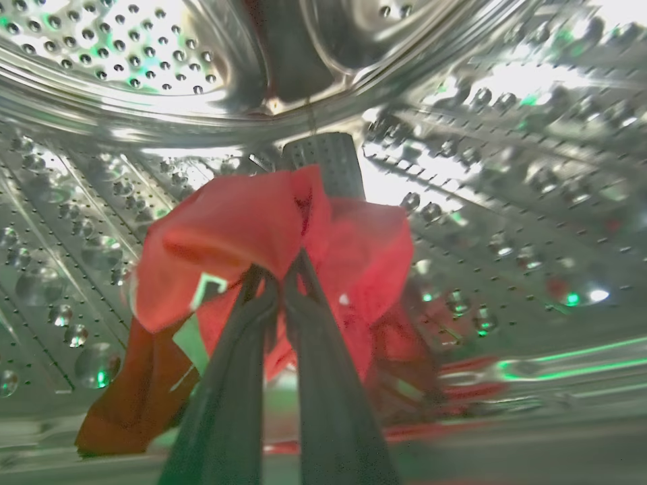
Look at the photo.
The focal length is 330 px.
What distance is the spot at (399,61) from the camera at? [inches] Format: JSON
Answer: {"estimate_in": 12.3}
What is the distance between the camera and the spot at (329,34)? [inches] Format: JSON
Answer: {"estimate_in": 11.2}
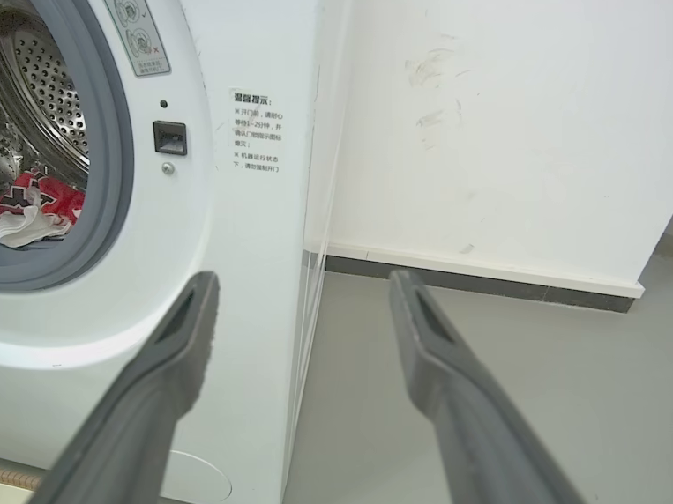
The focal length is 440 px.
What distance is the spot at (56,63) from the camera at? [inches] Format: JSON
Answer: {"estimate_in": 26.1}
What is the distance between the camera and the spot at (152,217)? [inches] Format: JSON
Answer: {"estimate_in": 13.0}
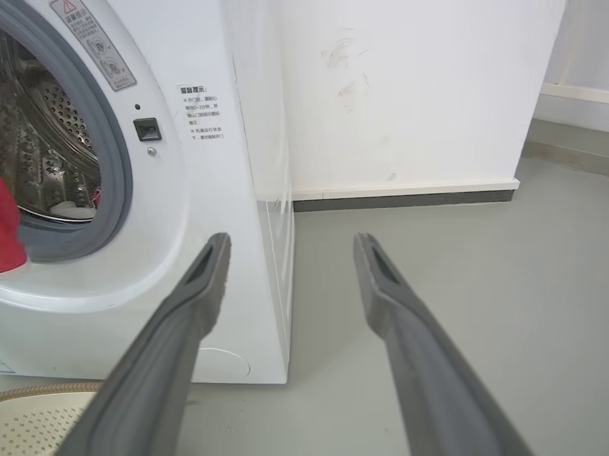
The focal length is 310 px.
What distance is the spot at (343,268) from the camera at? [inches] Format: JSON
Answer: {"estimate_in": 32.5}
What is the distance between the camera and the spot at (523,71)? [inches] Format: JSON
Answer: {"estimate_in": 31.8}
